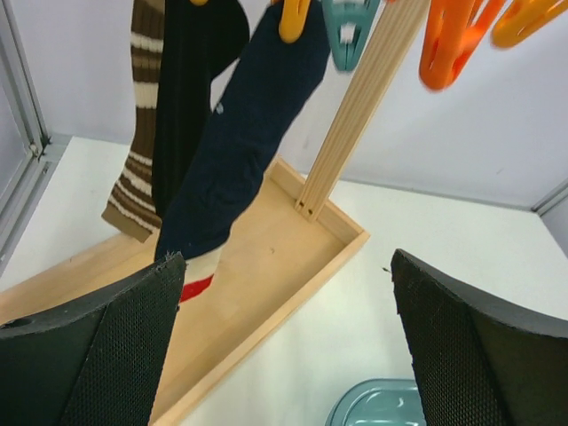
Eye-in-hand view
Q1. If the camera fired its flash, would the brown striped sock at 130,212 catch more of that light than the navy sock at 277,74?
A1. no

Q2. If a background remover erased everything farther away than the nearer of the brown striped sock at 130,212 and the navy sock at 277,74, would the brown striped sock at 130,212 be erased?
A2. yes

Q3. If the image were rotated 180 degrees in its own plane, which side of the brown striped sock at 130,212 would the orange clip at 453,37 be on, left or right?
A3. left

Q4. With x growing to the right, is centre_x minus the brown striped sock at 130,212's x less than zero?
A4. no

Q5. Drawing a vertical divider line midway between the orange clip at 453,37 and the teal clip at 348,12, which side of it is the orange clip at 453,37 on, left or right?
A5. right

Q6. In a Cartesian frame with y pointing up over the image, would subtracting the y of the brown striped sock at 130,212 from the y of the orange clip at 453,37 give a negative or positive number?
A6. positive

